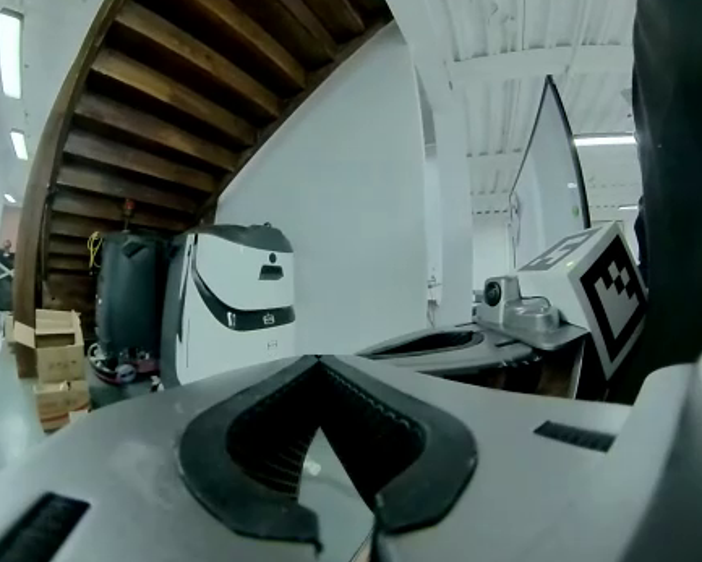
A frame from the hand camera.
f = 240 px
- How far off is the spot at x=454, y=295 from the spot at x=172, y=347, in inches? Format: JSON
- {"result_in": 76.4}
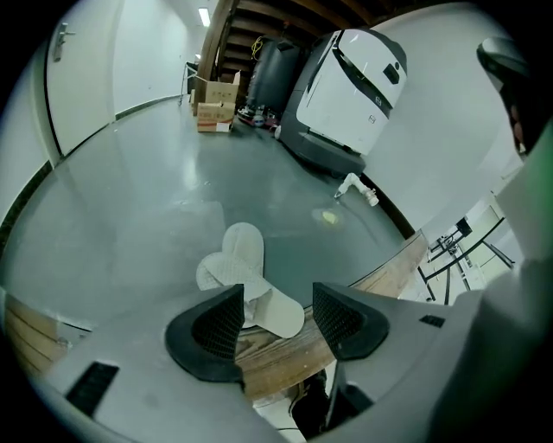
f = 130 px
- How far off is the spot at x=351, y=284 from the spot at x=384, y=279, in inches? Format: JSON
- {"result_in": 8.9}
